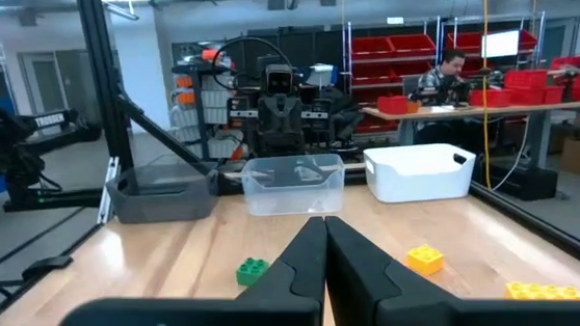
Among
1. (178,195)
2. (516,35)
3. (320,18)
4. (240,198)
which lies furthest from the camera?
(320,18)

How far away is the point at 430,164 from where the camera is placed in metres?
0.70

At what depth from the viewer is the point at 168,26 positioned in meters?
4.11

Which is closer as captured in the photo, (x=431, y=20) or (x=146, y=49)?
(x=431, y=20)

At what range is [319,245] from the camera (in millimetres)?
82

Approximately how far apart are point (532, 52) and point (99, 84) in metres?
4.44

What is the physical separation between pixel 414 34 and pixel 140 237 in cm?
386.8

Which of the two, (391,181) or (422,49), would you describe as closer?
(391,181)

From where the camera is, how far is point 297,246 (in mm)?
81

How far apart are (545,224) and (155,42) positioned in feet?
14.62

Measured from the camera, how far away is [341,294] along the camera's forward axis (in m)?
0.08

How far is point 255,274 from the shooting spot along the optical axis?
1.264ft

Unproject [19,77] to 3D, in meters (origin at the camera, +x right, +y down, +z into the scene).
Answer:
(-3.119, -0.985, 3.870)

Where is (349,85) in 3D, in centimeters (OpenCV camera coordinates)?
(64.8, -83.6, 369.0)

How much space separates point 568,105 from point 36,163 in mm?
2896

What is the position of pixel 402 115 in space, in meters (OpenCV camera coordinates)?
(0.739, -0.308, 2.223)

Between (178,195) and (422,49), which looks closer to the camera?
(178,195)

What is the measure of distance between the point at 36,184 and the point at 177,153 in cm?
31.7

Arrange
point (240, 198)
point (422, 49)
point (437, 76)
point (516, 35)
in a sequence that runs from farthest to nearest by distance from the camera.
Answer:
point (422, 49), point (516, 35), point (437, 76), point (240, 198)

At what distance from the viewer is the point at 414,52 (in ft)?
12.03

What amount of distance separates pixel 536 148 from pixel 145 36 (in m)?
4.23

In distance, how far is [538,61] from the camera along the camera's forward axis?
378.2 centimetres

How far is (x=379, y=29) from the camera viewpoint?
3769 millimetres
